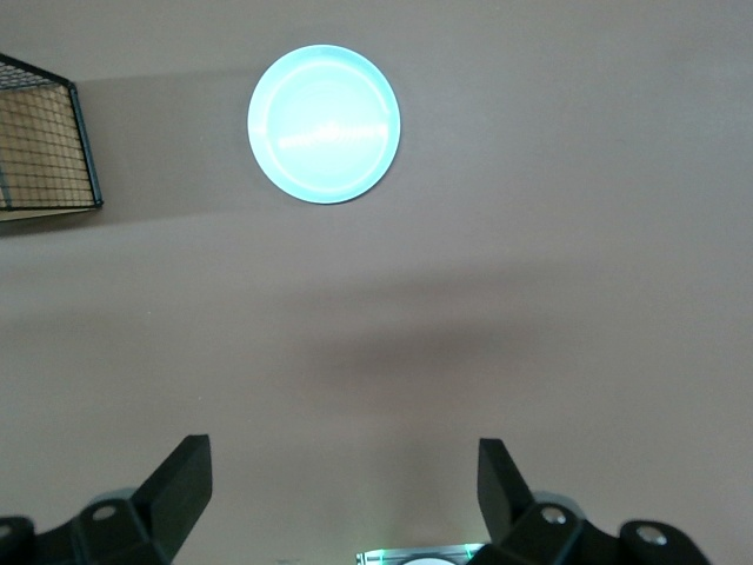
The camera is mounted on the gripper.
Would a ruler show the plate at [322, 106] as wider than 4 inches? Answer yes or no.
yes
